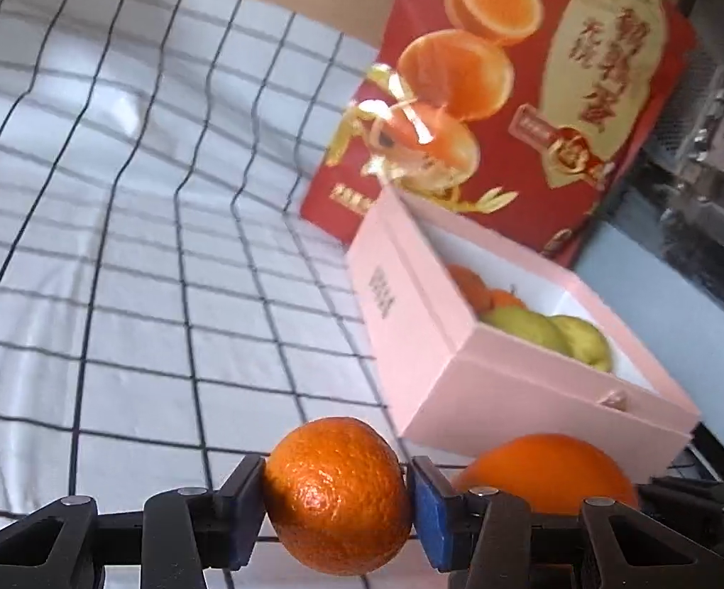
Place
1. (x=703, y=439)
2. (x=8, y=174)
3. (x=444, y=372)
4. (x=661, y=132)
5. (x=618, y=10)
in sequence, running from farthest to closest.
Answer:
(x=661, y=132)
(x=618, y=10)
(x=703, y=439)
(x=8, y=174)
(x=444, y=372)

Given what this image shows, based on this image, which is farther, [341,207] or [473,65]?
[341,207]

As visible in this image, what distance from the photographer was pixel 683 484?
7.96 inches

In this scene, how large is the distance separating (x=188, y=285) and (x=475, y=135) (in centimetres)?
25.5

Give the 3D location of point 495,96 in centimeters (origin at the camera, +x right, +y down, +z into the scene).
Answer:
(10.7, -15.8, 39.6)

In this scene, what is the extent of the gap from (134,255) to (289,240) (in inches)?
5.68

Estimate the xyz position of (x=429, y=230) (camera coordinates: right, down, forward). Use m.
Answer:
(0.052, -0.049, 0.407)

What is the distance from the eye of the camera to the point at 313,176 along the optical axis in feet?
1.514

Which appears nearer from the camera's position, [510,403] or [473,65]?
[510,403]

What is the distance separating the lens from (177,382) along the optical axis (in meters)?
0.208

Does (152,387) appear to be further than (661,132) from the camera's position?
No

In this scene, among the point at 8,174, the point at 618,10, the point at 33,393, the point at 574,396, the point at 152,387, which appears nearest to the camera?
the point at 33,393

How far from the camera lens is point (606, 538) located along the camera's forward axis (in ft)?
0.250

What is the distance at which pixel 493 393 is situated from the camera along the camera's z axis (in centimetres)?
23.8

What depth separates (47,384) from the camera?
171 millimetres

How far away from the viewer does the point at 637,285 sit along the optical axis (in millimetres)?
460

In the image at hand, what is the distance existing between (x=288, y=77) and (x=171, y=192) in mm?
152

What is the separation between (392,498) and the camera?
0.412 feet

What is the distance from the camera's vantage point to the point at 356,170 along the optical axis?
431mm

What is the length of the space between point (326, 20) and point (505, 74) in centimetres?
16.2

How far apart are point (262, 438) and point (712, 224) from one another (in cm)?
47.6

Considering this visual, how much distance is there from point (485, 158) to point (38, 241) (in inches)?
12.96

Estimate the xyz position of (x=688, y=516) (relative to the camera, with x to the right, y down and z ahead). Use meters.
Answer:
(0.138, 0.088, 0.177)
